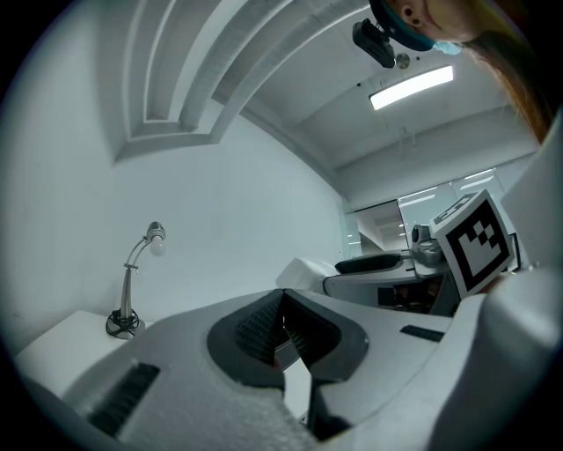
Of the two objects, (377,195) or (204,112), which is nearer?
(204,112)

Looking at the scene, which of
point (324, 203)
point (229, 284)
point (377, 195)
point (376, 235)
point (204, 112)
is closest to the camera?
point (229, 284)

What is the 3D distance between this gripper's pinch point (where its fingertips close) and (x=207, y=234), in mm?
684

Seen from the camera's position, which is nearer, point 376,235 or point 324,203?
point 324,203

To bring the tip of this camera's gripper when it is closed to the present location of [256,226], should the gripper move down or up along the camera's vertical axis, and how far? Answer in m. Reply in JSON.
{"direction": "up", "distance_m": 0.041}

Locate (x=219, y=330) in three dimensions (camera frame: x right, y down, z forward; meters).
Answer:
(-0.029, 0.049, 0.048)

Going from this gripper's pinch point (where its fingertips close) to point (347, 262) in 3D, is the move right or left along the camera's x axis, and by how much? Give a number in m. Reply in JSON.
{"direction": "right", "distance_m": 0.089}

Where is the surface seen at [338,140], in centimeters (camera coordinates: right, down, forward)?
(109.6, -166.2, 224.3)

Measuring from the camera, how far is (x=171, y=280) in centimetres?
47.9

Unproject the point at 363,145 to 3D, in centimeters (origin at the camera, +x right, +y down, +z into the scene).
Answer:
(169.7, -165.5, 227.9)

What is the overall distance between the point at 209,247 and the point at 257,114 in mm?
1712

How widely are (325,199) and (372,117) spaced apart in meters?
1.816

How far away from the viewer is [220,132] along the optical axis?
0.732 m

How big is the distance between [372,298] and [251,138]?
52.47 inches

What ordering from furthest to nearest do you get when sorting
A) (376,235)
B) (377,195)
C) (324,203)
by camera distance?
(376,235) → (377,195) → (324,203)

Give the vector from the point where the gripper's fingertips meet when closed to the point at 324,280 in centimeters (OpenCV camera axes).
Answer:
(4.1, 1.2, 3.6)

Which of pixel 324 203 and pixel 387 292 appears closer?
pixel 387 292

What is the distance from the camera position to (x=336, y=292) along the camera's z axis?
13.3cm

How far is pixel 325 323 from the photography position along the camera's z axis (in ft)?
0.189

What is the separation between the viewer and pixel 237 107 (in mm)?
595

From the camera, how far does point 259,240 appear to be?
2.908 feet

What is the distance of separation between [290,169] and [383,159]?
93.37 inches

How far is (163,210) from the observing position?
520 millimetres

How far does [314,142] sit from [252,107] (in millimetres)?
1387

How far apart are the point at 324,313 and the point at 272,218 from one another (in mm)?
963

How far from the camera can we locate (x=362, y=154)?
2.491 m

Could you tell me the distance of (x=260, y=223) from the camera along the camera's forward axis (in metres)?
0.931
